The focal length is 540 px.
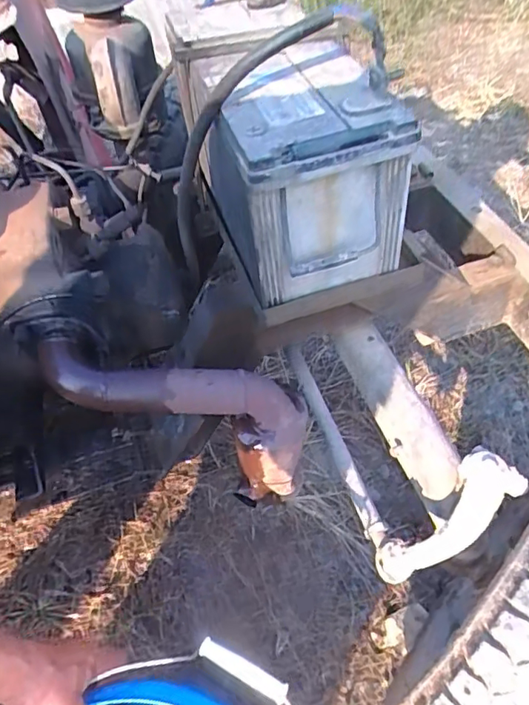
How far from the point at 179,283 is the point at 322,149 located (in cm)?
33.0

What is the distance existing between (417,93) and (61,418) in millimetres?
2033

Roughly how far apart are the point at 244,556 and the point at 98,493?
30.4cm

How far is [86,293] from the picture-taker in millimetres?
594

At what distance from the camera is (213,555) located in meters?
0.955

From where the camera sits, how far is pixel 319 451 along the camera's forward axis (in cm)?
105.8

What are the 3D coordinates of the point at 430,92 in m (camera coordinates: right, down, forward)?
(0.671, -1.047, 2.188)

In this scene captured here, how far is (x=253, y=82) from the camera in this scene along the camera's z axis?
22.48 inches

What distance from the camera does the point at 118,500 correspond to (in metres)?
1.032

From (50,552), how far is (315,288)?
2.326 ft

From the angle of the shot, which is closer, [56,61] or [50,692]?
[50,692]

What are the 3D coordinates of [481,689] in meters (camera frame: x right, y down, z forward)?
(0.182, 0.284, 0.457)

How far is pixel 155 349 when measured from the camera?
755 mm

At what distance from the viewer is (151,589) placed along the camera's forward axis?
91.0cm

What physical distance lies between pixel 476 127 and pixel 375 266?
1586 millimetres

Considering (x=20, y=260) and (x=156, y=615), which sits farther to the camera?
(x=156, y=615)

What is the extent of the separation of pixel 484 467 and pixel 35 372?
54.1 cm

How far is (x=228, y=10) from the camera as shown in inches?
31.12

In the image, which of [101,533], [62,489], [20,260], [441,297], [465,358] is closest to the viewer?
[20,260]

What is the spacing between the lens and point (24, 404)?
72.9 cm

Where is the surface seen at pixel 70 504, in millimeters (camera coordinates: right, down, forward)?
(-368, 290, 1031)

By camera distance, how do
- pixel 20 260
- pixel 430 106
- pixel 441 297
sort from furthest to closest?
pixel 430 106 → pixel 441 297 → pixel 20 260

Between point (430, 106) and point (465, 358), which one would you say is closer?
point (465, 358)
